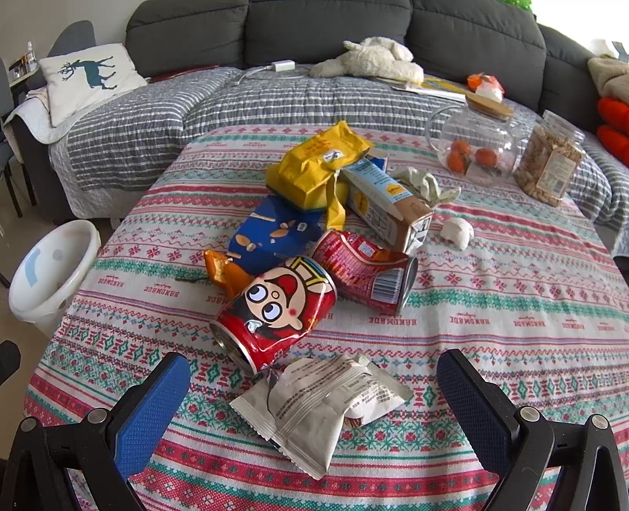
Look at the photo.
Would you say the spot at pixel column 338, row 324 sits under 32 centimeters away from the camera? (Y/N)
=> Y
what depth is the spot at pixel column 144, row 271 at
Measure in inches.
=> The spot at pixel column 144, row 271 sits about 10.1 inches away.
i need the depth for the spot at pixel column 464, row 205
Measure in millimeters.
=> Depth: 341 millimeters.
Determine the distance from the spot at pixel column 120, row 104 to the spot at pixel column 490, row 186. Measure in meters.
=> Estimated: 0.944 meters.
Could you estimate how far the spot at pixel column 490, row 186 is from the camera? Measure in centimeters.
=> Looks like 38.4 centimeters.
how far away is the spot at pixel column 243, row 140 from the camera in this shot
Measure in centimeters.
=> About 45.3 centimeters from the camera.
